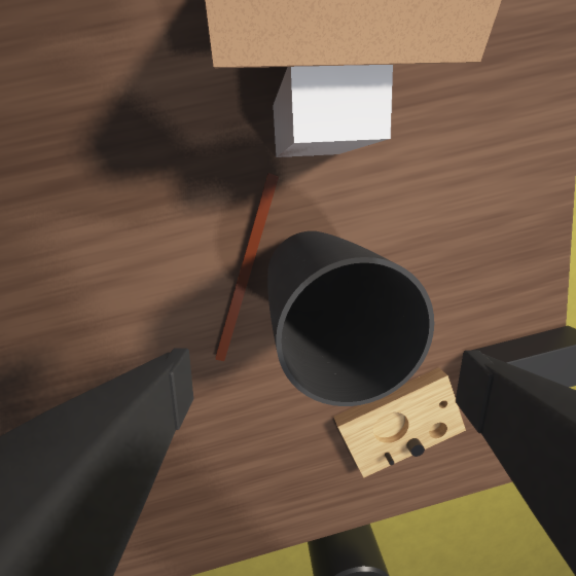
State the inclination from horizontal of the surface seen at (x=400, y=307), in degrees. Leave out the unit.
89
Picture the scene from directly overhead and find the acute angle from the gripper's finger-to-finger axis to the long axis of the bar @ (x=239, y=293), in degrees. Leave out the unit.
72
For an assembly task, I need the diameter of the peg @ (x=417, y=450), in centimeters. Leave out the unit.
1.4
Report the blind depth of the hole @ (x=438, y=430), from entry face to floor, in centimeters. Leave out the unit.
1.1
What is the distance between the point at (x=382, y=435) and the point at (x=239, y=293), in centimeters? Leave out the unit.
20.8
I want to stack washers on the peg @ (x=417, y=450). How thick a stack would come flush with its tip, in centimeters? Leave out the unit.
0.9
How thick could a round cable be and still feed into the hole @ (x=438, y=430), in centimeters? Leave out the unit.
2.0
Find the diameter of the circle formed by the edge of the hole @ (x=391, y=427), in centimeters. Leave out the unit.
3.6
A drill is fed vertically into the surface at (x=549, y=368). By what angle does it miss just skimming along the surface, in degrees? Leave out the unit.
90
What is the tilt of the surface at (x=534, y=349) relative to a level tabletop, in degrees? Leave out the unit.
89
